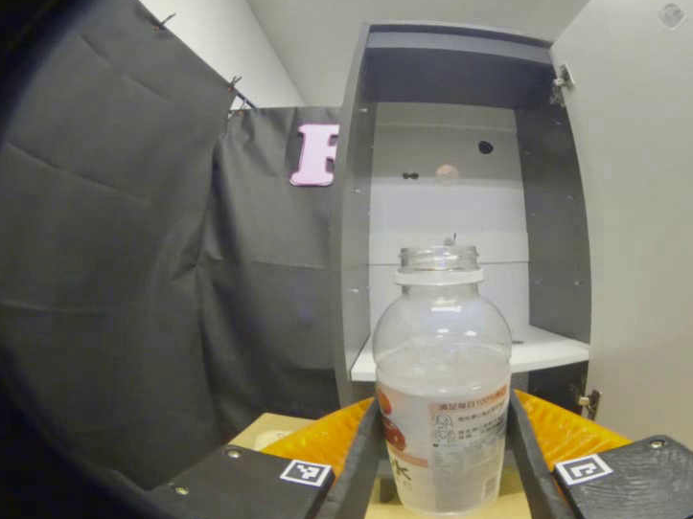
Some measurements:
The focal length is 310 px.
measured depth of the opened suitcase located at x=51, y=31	not in view
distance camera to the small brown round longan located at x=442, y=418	not visible
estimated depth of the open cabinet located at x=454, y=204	65.0 cm
